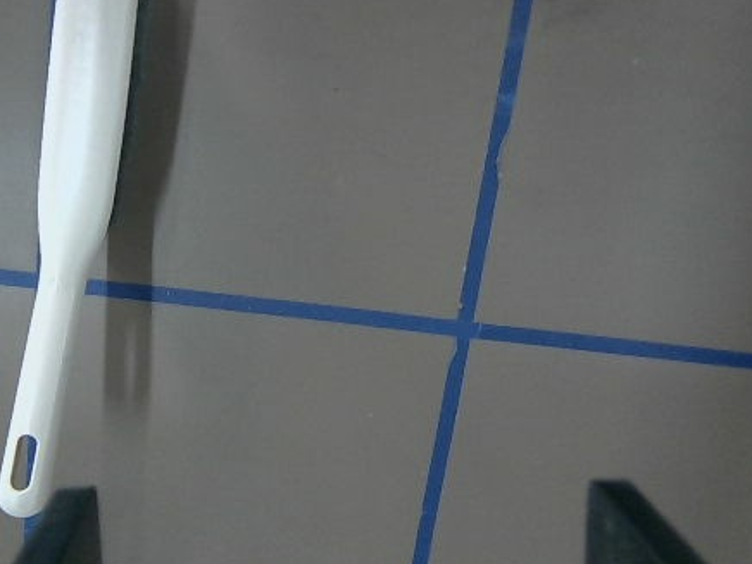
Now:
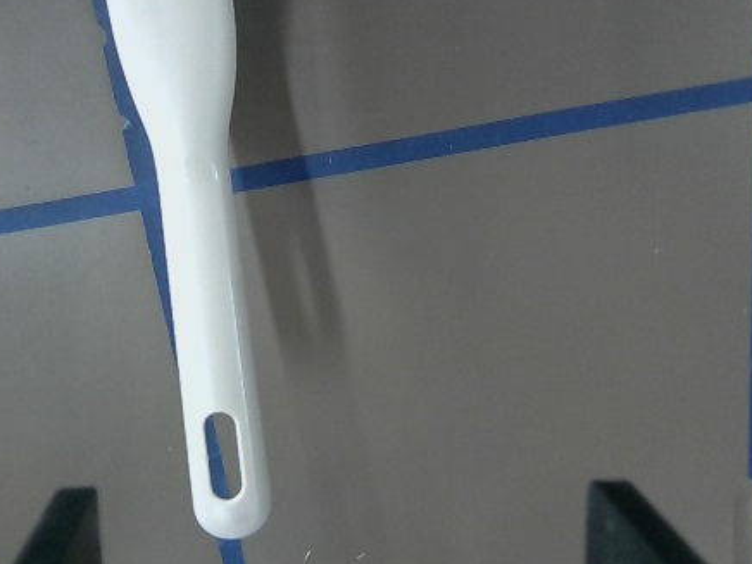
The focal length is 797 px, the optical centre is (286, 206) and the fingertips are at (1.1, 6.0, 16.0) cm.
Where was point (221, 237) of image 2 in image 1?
[66, 329]
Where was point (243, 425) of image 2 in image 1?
[41, 449]
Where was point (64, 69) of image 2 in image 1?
[12, 188]
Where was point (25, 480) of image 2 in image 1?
out of view
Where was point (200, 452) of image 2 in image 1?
[11, 456]
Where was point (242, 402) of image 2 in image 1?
[45, 434]
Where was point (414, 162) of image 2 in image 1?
[222, 310]
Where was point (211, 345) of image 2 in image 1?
[37, 393]
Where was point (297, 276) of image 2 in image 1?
[127, 361]
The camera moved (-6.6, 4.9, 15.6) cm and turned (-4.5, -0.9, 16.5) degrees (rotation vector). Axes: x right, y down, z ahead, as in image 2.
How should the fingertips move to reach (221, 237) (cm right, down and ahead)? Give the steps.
In image 1: (66, 329)
Lens distortion: small
With the camera's turn undone = (66, 329) rotated by (4.5, 0.9, -16.5) degrees = (116, 321)
Disparity in x = 116 - 221 = -105 px
Pixels from centre = 116 - 286 = -170 px
Depth = (focal length × move right - pixels from centre × move ahead) / disparity = (797 × (-6.6) - (-170) × 15.6) / (-105) = (-5260.2 - (-2652)) / (-105) = -2608.2 / (-105) = 24.8 cm
Right of the camera = (x - centre x) × depth / focal length = (221 - 286) × 24.8 / 797 = -2.0 cm
Down from the camera = (y - centre y) × depth / focal length = (237 - 206) × 24.8 / 797 = 1.0 cm
Offset = (right, down, depth) - fingertips = (-2.0, 1.0, 24.8) - (1.1, 6.0, 16.0) = (-3.1, -5.0, 8.8) cm
Between the fingers? no
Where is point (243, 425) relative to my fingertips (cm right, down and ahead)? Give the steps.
In image 1: (41, 449)
Lens distortion: small
With the camera's turn undone = (41, 449) rotated by (4.5, 0.9, -16.5) degrees = (128, 438)
Disparity in x = 128 - 243 = -115 px
Pixels from centre = 128 - 286 = -158 px
Depth = (focal length × move right - pixels from centre × move ahead) / disparity = (797 × (-6.6) - (-158) × 15.6) / (-115) = (-5260.2 - (-2464.8)) / (-115) = -2795.4 / (-115) = 24.3 cm
Right of the camera = (x - centre x) × depth / focal length = (243 - 286) × 24.3 / 797 = -1.3 cm
Down from the camera = (y - centre y) × depth / focal length = (425 - 206) × 24.3 / 797 = 6.7 cm
Offset = (right, down, depth) - fingertips = (-1.3, 6.7, 24.3) - (1.1, 6.0, 16.0) = (-2.4, 0.7, 8.3) cm
Between the fingers? no
